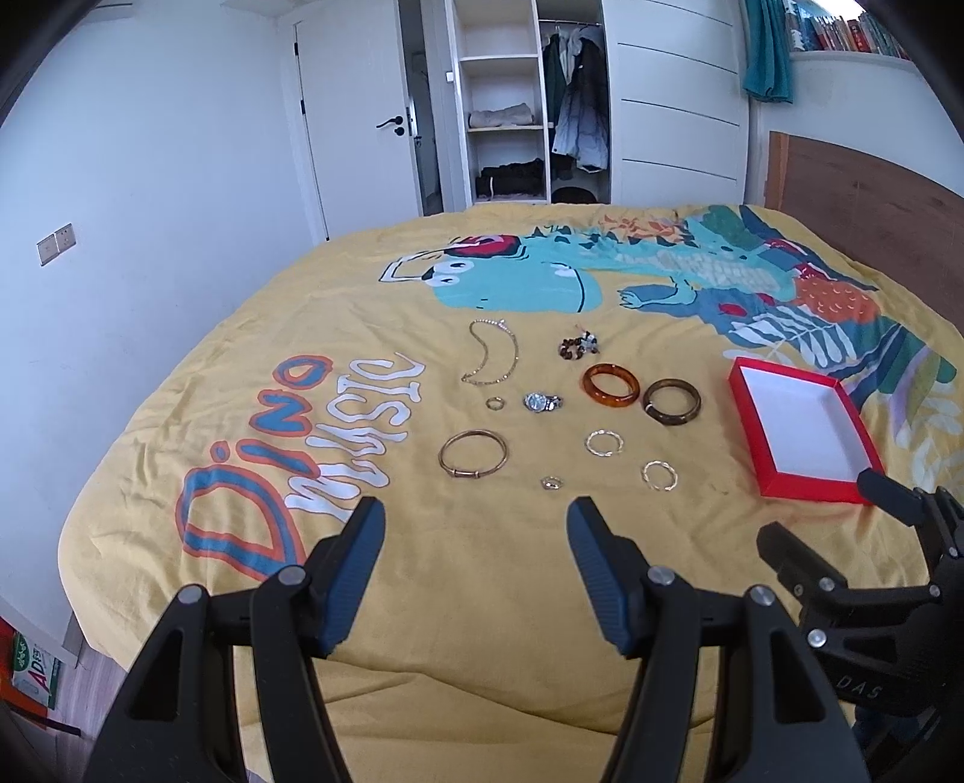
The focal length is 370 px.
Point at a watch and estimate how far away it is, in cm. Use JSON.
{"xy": [542, 402], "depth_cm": 43.7}
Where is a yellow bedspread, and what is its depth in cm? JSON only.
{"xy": [482, 602], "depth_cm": 25.4}
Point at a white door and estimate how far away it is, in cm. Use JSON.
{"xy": [361, 120], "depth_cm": 151.1}
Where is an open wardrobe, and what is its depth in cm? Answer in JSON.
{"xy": [530, 102], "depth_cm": 144.0}
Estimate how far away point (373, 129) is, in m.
1.525
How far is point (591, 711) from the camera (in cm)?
17.8
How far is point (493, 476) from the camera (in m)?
0.355
